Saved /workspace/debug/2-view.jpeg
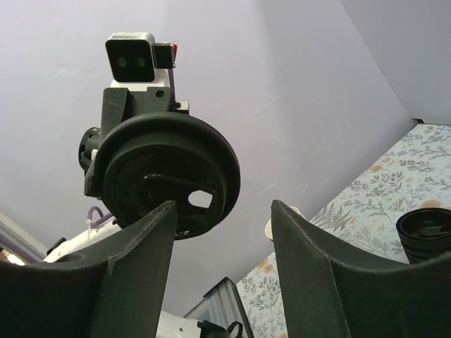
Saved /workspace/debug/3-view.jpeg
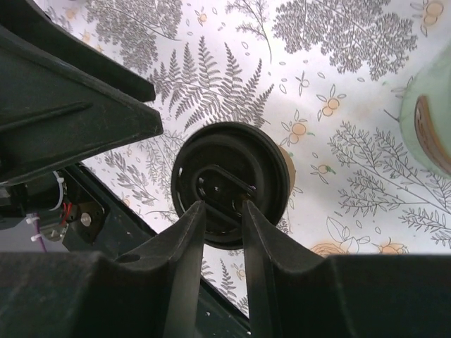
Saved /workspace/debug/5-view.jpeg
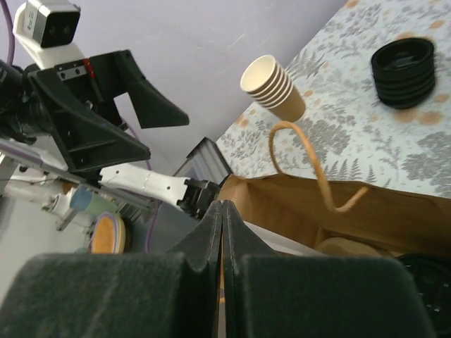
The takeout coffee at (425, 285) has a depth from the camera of 267 millimetres.
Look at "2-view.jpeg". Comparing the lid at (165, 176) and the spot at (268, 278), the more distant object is the spot at (268, 278).
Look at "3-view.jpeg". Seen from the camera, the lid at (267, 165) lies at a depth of 170 millimetres.
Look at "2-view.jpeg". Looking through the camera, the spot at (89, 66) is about 636 millimetres away.
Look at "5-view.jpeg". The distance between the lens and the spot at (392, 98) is 465 millimetres.
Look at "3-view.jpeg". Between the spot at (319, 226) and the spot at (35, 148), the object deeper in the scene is the spot at (319, 226).
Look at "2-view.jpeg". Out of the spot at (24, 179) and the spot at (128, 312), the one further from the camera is the spot at (24, 179).
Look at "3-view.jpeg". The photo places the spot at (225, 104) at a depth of 288 millimetres.
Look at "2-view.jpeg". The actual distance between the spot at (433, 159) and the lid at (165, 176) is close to 721 millimetres.
